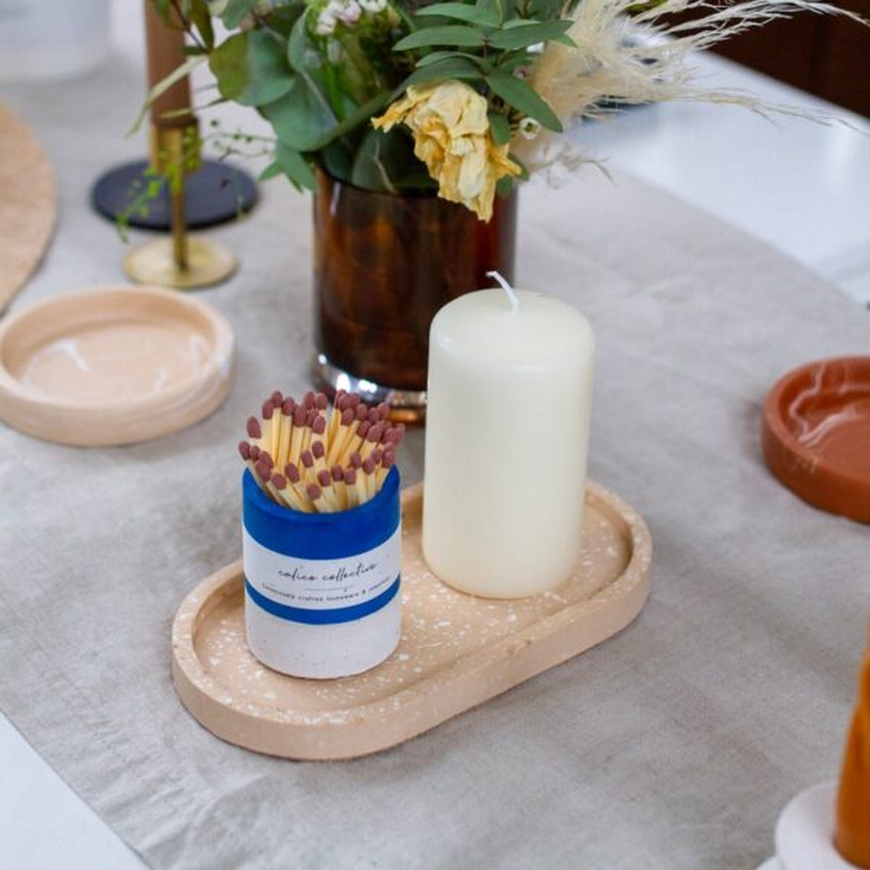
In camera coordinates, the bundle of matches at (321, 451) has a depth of 0.910 metres.
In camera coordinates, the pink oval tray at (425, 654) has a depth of 0.971 metres.
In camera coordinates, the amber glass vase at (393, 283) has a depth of 1.093 metres.
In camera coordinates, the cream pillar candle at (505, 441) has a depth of 0.961 metres.
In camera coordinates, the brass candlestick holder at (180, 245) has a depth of 1.267 metres.
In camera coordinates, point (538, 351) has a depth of 0.952 metres.
